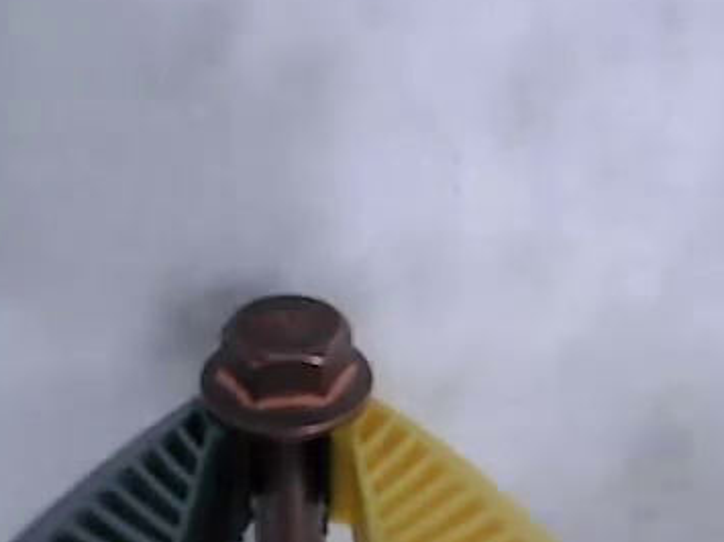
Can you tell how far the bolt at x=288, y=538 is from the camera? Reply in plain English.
Around 4.5 inches.

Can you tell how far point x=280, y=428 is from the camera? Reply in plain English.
Around 4.1 inches.

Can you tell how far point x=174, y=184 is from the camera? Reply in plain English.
Around 4.3 inches.

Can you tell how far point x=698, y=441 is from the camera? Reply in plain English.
Around 5.1 inches.

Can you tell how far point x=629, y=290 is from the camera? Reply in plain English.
Around 4.6 inches.

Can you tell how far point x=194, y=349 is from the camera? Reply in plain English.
Around 4.8 inches.

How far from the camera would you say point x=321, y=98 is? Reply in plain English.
Looks like 4.1 inches.

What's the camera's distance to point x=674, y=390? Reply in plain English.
Approximately 4.9 inches.

